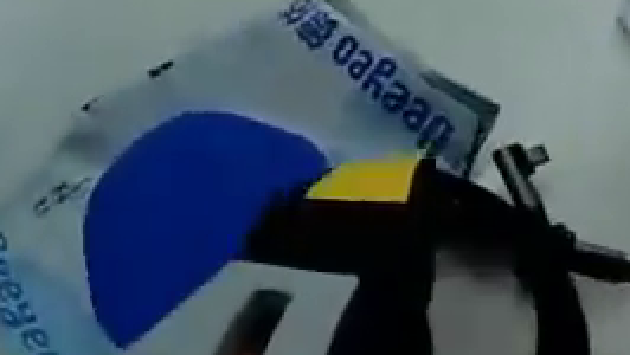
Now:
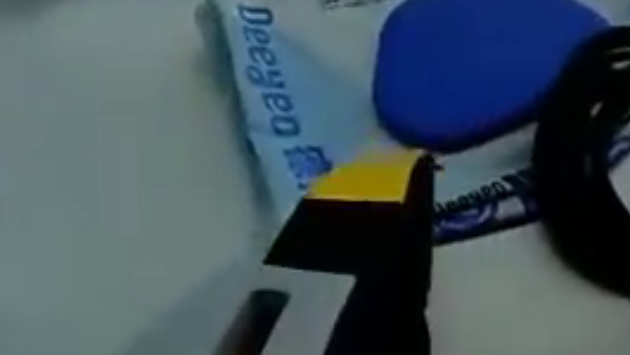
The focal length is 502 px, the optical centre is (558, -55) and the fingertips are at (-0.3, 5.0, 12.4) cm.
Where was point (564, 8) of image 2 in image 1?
[265, 139]
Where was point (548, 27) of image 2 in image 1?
[245, 170]
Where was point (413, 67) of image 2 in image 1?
[119, 261]
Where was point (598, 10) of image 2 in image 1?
[304, 133]
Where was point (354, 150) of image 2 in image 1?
out of view
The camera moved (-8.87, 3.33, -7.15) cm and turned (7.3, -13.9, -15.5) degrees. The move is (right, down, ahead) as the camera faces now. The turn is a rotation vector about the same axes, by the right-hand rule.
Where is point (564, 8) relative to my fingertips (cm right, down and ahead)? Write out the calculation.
Same point in image 1: (265, 139)
Lens distortion: too large to triangulate
Depth by eye: about 23.0 cm
Right of the camera = (x - centre x) * depth / focal length = (564 - 558) * 23.0 / 502 = 0.3 cm
Down from the camera = (y - centre y) * depth / focal length = (8 - (-55)) * 23.0 / 502 = 2.9 cm
From the fingertips = (right, down, depth) - fingertips = (0.3, 2.9, 23.0) - (-0.3, 5.0, 12.4) = (0.6, -2.1, 10.6) cm
If I closed now, would that point be between the fingertips? no
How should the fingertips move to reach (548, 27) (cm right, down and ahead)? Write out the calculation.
Same point in image 1: (245, 170)
Lens distortion: too large to triangulate
Depth by eye: about 21.7 cm
Right of the camera = (x - centre x) * depth / focal length = (548 - 558) * 21.7 / 502 = -0.4 cm
Down from the camera = (y - centre y) * depth / focal length = (27 - (-55)) * 21.7 / 502 = 3.5 cm
From the fingertips = (right, down, depth) - fingertips = (-0.4, 3.5, 21.7) - (-0.3, 5.0, 12.4) = (-0.1, -1.5, 9.3) cm
If I closed now, would that point be between the fingertips? no
